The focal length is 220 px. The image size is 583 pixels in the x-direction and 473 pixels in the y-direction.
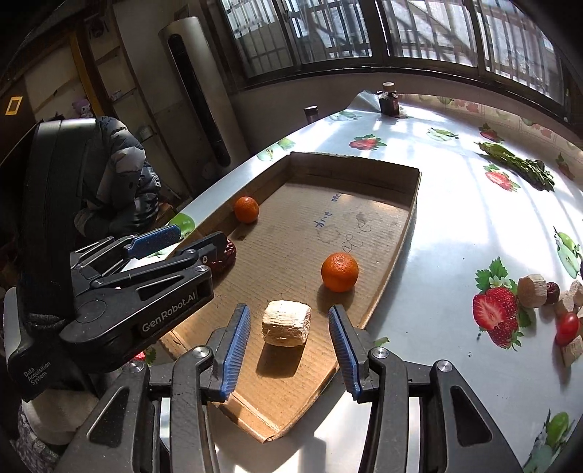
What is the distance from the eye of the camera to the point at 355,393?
0.212ft

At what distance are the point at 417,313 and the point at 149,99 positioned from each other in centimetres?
203.2

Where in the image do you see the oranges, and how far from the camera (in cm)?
(246,209), 26.5 cm

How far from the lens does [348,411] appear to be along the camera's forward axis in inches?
4.73

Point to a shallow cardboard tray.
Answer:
(411, 215)

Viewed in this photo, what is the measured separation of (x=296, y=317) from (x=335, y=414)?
0.077m

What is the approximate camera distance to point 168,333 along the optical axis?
18.2 centimetres

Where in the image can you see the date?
(226,254)

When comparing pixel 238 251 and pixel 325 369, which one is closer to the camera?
pixel 325 369

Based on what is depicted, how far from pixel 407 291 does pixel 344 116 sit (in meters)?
0.518

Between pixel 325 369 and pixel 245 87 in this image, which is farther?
pixel 245 87

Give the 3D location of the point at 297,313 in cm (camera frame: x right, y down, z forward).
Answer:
(0.6, 4.3, 15.1)

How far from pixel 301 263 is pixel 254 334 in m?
0.081

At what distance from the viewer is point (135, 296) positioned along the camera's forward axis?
0.251ft

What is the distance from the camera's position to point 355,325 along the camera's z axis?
0.161 metres

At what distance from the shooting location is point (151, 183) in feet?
3.099

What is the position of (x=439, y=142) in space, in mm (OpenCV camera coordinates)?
(307, -221, 334)

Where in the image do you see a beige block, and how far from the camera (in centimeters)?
(286, 322), 14.6 centimeters

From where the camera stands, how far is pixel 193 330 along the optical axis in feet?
0.636

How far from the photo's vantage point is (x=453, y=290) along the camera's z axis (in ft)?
0.506

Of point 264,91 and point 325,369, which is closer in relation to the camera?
point 325,369
